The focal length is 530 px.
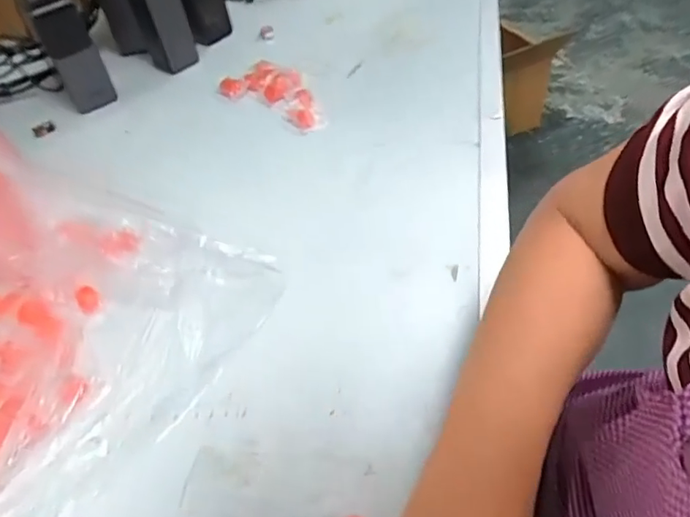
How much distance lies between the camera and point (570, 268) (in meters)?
0.31

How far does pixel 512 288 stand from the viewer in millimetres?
326

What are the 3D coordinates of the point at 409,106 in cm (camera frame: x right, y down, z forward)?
(10.3, -24.2, 85.0)

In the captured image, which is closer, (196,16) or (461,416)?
(461,416)

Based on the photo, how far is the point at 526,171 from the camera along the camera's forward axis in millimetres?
1759

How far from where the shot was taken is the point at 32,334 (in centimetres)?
42.8

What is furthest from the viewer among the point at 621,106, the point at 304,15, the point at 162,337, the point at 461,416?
the point at 621,106

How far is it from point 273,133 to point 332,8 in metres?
0.38

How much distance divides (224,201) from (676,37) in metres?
2.08

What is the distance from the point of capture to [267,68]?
0.71 m

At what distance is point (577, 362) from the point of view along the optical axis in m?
0.29

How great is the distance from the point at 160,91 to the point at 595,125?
152.1 cm

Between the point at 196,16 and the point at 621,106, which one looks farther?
the point at 621,106

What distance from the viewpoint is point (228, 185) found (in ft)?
2.40

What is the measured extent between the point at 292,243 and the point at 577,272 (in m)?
0.50

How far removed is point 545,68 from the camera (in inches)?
74.36

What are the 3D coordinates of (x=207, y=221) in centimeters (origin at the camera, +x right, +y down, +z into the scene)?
(-19.5, -5.2, 75.9)

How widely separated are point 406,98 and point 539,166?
1.07 meters

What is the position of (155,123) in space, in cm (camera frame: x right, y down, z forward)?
(-26.5, -18.9, 74.4)

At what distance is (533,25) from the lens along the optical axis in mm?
2472

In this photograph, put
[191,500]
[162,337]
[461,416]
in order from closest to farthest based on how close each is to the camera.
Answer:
1. [461,416]
2. [191,500]
3. [162,337]

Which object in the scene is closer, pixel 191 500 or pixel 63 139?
pixel 191 500

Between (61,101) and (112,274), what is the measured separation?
38.3 cm
